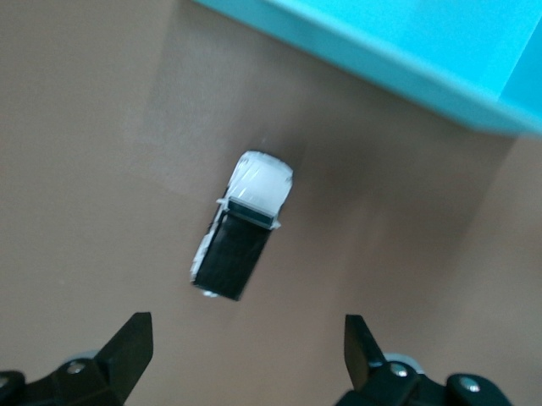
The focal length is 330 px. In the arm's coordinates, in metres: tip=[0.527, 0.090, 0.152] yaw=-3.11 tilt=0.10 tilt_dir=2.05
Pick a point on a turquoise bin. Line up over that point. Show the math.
Turquoise bin: at (463, 58)
Where the gripper would land: (252, 250)
Error right in the image ≈ 0.193 m
Error up in the image ≈ 0.158 m
Image right, in the arm's axes = (cos(yaw), sin(yaw)) = (cos(-3.11), sin(-3.11)) = (-1.000, -0.032)
Image up, in the arm's axes = (-sin(yaw), cos(yaw)) = (0.032, -1.000)
Move = error right × image right + error up × image up = 0.193 × (-1.000, -0.032) + 0.158 × (0.032, -1.000) = (-0.188, -0.164) m
Target = tip + move = (0.527, 0.090) + (-0.188, -0.164) = (0.339, -0.074) m
Distance to move = √((-0.188)² + (-0.164)²) = 0.249 m
Lined up before moving (within 0.02 m)? 0.249 ≥ 0.02, so no
